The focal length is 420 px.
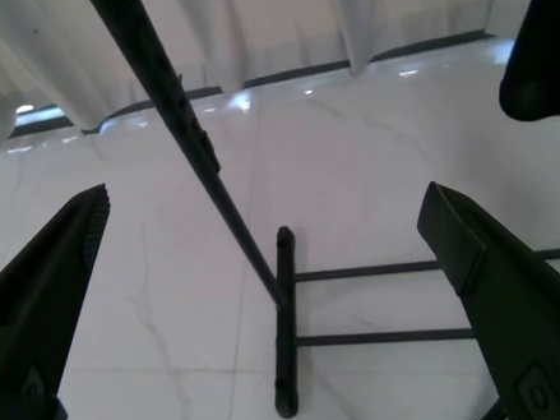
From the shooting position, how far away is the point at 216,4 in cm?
116.2

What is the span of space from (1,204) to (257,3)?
1.074m

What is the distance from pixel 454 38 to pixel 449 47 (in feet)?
0.085

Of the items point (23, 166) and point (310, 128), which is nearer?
point (310, 128)

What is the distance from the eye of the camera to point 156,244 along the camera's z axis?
1089 mm

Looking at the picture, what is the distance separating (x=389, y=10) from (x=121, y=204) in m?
0.952

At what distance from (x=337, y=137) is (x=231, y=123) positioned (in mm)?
350

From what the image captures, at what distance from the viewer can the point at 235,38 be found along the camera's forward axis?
124.8cm

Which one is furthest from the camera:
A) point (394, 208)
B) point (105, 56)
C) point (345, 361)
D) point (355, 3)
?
point (105, 56)

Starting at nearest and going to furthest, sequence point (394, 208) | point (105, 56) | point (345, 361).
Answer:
point (345, 361) < point (394, 208) < point (105, 56)

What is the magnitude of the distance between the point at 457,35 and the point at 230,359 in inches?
42.07

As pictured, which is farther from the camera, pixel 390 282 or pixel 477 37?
pixel 477 37

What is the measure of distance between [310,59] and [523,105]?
2.890ft

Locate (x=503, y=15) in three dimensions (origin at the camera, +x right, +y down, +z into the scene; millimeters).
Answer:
(580, -509, 1149)

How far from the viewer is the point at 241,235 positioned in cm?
62.9

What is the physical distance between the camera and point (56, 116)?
4.808ft

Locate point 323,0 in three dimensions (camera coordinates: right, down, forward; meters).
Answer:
(0.119, -0.587, 1.175)

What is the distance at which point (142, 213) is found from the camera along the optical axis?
1.166m

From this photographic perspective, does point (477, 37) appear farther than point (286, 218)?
Yes

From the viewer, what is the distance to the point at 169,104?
440mm

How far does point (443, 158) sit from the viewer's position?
1037mm

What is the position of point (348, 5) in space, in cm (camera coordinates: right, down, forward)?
(18.1, -54.6, 112.9)

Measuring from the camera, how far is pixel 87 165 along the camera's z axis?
53.06 inches
